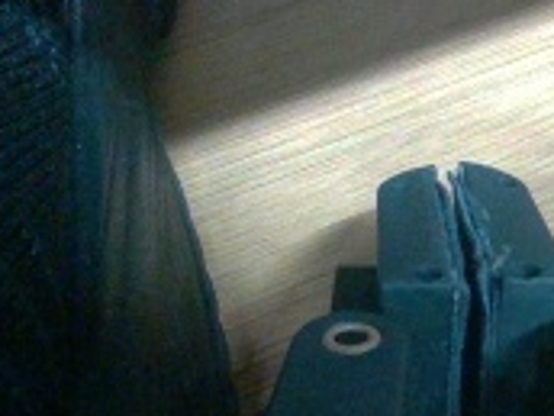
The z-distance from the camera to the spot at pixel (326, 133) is 13 centimetres.
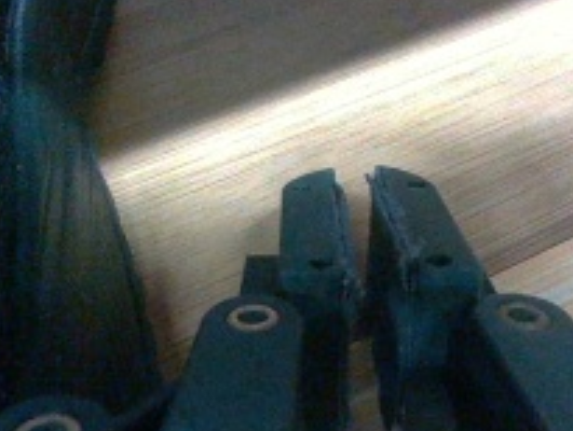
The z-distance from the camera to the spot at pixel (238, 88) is 14 centimetres.
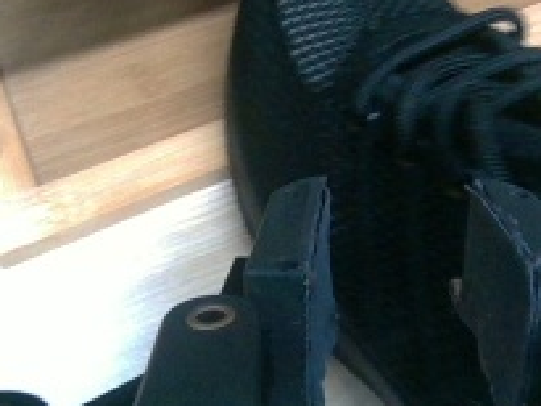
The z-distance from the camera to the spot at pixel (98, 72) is 24 centimetres.
